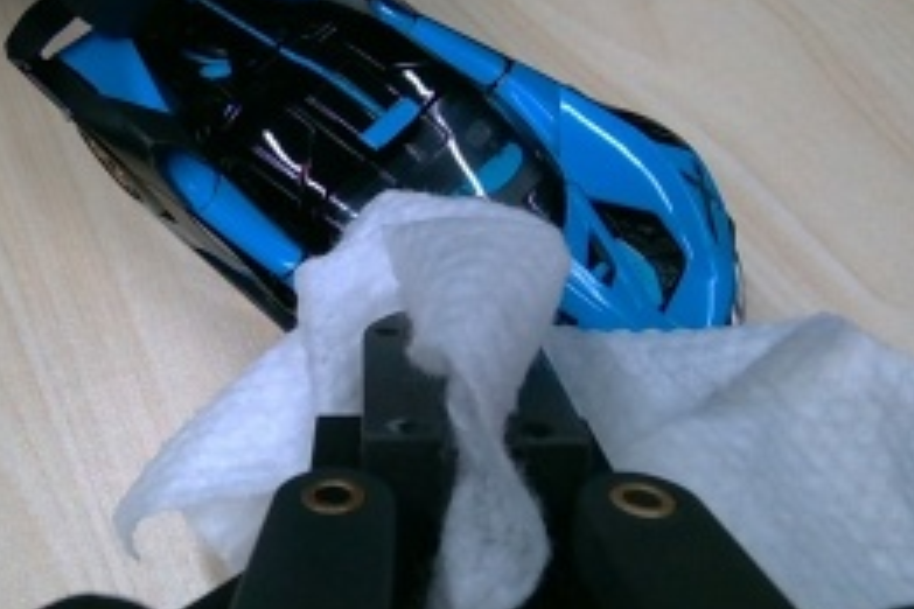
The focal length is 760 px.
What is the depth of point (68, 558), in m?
0.134
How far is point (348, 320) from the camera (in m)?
0.092
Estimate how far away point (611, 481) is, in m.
0.069
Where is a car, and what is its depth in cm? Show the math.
Pixel: (271, 99)
Opposite edges: (251, 297), (422, 15)
Apparent size = sqrt((422 - 251)^2 + (297 - 15)^2) = 330 px
True size: about 6.5 cm
Distance = focal length * true size / apparent size = 760 * 6.5 / 330 = 15.0 cm
